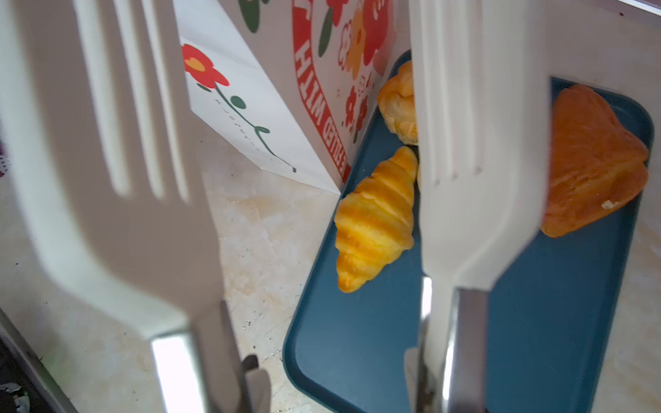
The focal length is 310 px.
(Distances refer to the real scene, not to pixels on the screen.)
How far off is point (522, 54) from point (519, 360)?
314 mm

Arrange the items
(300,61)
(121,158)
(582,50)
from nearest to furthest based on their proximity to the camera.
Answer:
(121,158) < (300,61) < (582,50)

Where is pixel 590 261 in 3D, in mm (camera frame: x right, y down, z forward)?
(247, 49, 284)

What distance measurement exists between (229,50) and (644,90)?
419mm

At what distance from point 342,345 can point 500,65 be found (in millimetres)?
310

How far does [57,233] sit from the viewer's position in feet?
0.134

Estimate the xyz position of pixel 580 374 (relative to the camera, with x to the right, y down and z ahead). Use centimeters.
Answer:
(22.2, 14.0, 26.8)

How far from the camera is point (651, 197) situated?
0.289 meters

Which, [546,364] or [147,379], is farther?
[147,379]

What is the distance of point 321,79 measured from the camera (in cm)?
20.3

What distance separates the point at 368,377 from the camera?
30.6cm

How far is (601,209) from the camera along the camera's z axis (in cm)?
27.2

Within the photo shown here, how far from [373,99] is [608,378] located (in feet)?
1.108

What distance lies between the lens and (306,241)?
1.152ft

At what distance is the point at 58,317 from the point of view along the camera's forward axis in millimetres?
396

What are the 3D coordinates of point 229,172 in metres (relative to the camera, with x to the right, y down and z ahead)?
(-0.126, -0.040, 0.390)

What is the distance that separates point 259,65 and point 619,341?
36.6 cm

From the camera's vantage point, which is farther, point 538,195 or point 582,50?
point 582,50

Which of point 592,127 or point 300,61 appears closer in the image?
point 300,61

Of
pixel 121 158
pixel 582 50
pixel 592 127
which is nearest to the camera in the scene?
pixel 121 158

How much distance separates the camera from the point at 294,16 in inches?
5.94

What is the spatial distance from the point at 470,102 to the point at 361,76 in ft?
0.819

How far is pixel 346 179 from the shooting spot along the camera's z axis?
34.6 cm
